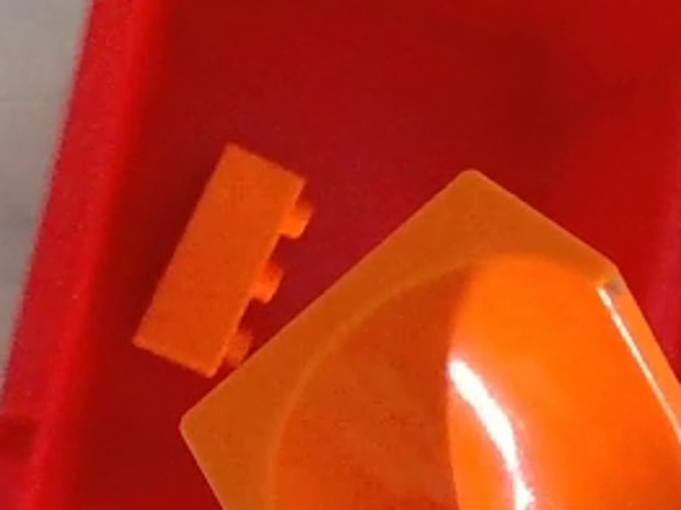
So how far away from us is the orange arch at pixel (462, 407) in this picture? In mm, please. 82 mm, roughly.
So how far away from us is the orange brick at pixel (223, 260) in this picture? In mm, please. 222 mm, roughly.
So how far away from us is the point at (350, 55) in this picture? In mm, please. 257 mm, roughly.
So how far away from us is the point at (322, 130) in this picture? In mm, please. 256 mm, roughly.
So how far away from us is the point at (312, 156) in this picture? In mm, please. 256 mm, roughly.
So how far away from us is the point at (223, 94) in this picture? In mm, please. 252 mm, roughly.
